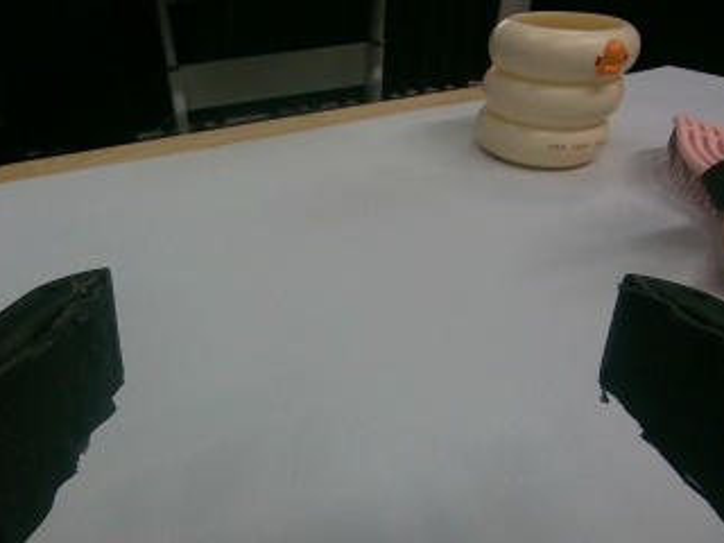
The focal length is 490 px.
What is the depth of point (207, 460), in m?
0.184
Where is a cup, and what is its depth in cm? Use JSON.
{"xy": [562, 53], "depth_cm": 33.2}
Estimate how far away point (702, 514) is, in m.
0.165
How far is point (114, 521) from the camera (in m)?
0.166
